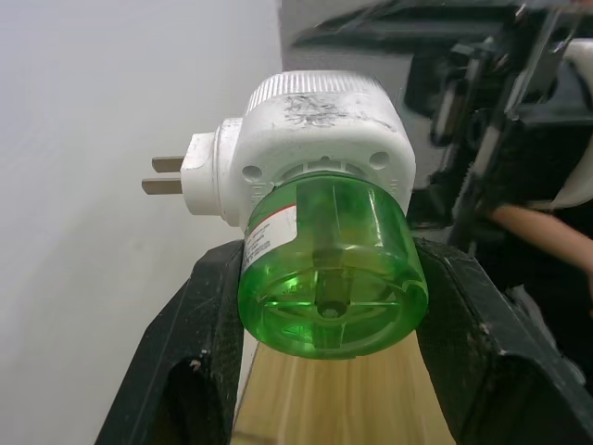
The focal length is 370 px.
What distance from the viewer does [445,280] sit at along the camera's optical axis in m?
0.072

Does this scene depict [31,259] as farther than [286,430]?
No

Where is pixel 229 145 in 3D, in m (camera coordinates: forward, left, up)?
(0.103, 0.019, 0.022)

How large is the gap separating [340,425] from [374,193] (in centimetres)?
35.9

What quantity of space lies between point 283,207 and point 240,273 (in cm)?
1.8

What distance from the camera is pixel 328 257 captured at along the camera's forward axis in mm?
71

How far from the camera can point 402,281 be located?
7.2cm

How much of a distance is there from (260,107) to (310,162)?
0.021m

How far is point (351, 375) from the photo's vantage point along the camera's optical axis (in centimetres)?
42.2

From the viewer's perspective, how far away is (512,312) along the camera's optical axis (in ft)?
0.206

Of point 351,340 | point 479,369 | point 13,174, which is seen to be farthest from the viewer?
point 13,174

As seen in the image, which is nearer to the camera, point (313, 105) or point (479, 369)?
point (479, 369)

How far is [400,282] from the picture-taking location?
0.238 ft

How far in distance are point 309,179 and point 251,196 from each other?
0.020 meters

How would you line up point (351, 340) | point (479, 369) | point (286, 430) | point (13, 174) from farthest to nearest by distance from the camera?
point (286, 430)
point (13, 174)
point (351, 340)
point (479, 369)

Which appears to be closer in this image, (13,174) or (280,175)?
(280,175)

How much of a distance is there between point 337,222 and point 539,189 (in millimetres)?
83

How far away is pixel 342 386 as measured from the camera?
1.341 feet

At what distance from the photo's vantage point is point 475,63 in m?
0.106

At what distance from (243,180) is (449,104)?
0.073 m

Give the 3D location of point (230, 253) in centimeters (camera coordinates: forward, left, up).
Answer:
(8.2, 1.5, -0.7)

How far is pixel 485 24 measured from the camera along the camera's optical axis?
3.93 inches

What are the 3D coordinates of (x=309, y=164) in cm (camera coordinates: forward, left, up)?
(9.1, -0.3, 1.4)
